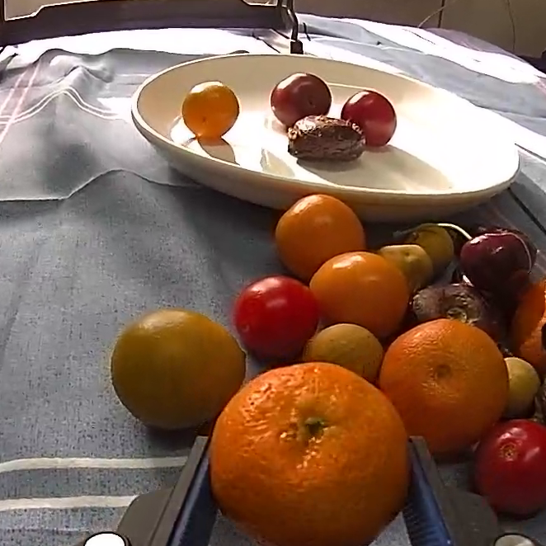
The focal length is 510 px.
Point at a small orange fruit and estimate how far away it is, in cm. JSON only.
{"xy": [311, 449], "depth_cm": 9.5}
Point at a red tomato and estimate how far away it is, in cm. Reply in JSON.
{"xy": [274, 315], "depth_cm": 17.5}
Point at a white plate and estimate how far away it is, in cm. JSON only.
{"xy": [444, 162], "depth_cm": 33.3}
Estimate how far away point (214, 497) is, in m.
0.100
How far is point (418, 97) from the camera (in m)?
0.389
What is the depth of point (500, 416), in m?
0.154
